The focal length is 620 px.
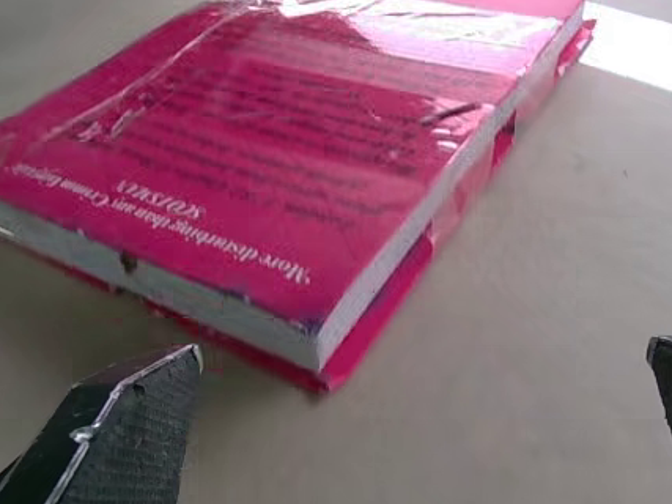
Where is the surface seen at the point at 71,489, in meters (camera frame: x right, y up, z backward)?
(-0.026, -0.024, -0.062)

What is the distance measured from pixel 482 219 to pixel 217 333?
0.091m

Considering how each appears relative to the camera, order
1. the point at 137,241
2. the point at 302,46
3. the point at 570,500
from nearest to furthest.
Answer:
the point at 570,500, the point at 137,241, the point at 302,46

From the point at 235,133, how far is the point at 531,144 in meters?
0.107

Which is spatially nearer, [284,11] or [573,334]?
[573,334]

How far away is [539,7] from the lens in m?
0.229

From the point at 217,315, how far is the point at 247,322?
0.034ft

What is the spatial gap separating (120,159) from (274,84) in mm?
55

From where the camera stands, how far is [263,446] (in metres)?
0.145

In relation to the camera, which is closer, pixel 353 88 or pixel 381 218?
pixel 381 218

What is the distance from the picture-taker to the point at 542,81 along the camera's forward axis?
22.6 cm

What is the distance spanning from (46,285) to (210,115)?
0.232 feet

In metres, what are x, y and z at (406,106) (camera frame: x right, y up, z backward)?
(0.022, 0.044, -0.190)

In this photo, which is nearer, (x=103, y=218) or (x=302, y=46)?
(x=103, y=218)

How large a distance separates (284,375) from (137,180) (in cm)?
7.1

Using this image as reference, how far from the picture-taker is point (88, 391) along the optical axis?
0.247ft

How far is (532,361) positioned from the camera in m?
0.157

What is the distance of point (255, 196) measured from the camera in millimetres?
168

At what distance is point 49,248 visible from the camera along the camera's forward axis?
0.184 meters

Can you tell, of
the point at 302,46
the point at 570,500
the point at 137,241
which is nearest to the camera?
the point at 570,500

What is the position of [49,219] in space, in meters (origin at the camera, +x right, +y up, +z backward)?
(-0.078, 0.009, -0.175)

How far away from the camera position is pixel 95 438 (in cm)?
6.7

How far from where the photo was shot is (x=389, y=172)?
166mm
